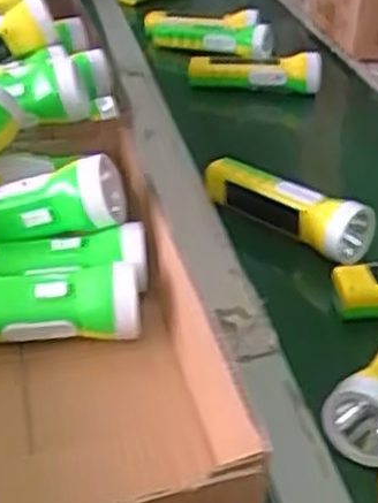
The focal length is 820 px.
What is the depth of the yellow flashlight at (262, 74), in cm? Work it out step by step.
Edge pixels: (187, 73), (321, 73)
Actual span ≈ 17.8 cm
Span in the image = 321 − 187 = 134 px
Distance from the camera = focal length × actual span / span in the image = 820 × 17.8 / 134 = 108.9 cm
